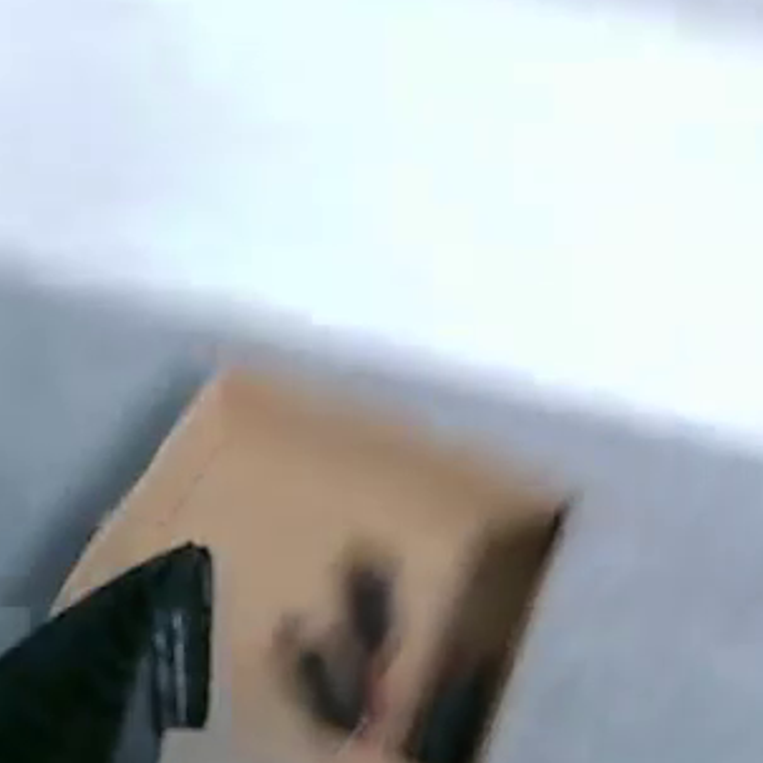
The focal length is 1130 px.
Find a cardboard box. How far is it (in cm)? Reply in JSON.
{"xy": [285, 479], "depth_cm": 50.1}
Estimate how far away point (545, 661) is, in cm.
45.6
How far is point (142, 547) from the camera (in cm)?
44.7
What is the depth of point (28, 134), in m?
0.53
